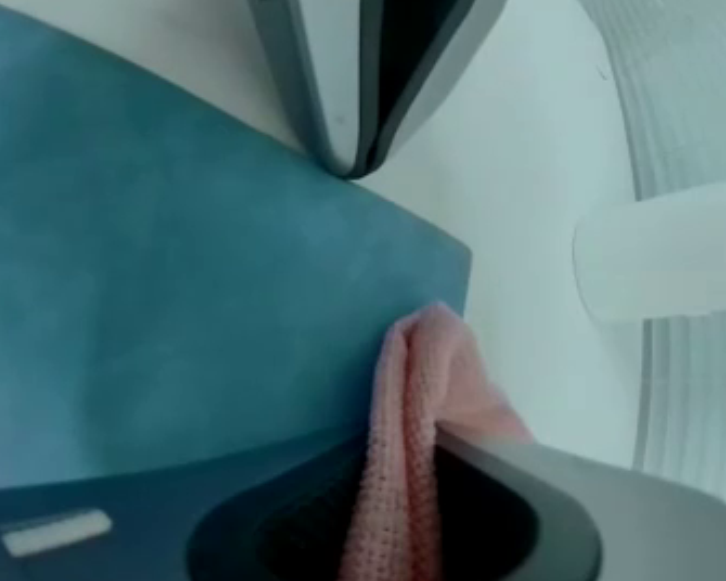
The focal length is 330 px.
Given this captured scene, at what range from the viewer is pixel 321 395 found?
0.104 meters

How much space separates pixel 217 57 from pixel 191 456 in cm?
13.0

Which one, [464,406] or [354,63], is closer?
[354,63]

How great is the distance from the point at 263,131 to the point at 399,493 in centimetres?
12.1

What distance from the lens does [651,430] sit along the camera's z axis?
0.923 ft

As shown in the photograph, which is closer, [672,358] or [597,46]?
[672,358]

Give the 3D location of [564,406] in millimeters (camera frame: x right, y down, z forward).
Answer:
(140, 85, 202)

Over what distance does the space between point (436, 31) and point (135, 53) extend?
10.1 centimetres

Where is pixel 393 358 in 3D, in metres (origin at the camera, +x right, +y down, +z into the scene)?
(0.011, 0.024, 0.116)

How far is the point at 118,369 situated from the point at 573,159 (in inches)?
13.28

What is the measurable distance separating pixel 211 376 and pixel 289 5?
97 mm

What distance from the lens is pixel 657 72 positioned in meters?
0.393

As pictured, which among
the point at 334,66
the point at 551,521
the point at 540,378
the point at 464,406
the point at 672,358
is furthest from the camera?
the point at 672,358

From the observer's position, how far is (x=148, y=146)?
81 mm

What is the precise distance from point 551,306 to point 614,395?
6.22 inches

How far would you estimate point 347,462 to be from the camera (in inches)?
3.47

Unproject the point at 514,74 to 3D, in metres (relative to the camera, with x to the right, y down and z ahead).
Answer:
(0.118, -0.170, 0.210)

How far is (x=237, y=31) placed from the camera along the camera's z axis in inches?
3.99

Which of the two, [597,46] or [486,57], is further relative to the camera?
[597,46]

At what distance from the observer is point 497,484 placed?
0.219 feet

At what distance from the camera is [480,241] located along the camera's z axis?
0.163 m

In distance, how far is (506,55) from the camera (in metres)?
0.207

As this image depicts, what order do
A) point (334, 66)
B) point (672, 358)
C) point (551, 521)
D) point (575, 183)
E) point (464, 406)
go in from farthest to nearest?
point (672, 358), point (575, 183), point (464, 406), point (334, 66), point (551, 521)
